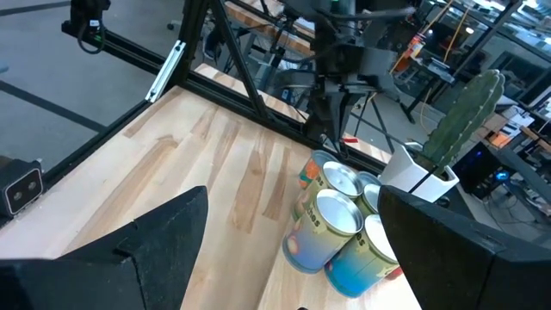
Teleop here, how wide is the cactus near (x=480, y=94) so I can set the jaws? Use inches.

2.2 in

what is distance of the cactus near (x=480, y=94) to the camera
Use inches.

19.7 in

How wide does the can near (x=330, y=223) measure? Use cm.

6.1 cm

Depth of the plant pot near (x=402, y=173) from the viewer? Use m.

0.593 m

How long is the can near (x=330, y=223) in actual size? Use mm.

115 mm

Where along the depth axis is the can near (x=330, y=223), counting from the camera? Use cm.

32.8 cm

